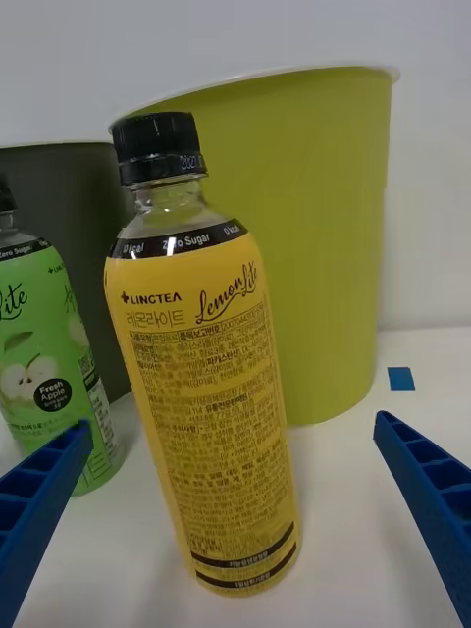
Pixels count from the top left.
Input: dist the light green bin located at (314,236) to the yellow bottle located at (201,373)? Tell me briefly.
Output: Roughly 13.5 centimeters.
Input: Order the light green bin and the yellow bottle by distance to the camera: which is closest? Tell me briefly.
Output: Pretty sure it's the yellow bottle.
Input: Wider than 13 centimeters? I mean the yellow bottle. Write 1 for yes and 0 for no.
Output: 0
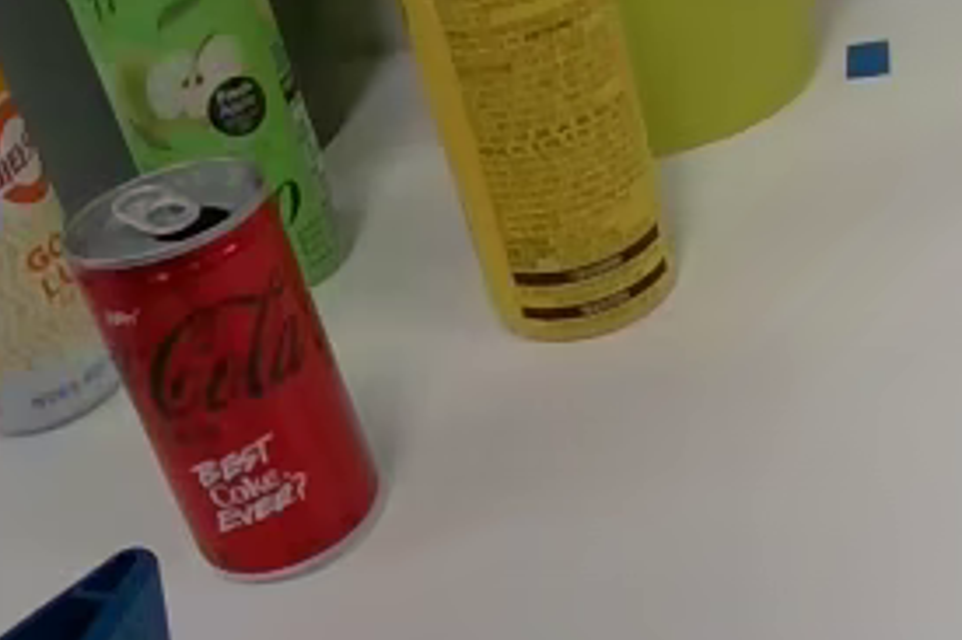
Input: Wider than 10 centimeters? I mean the red can. Write 1 for yes and 0 for no.
Output: 0
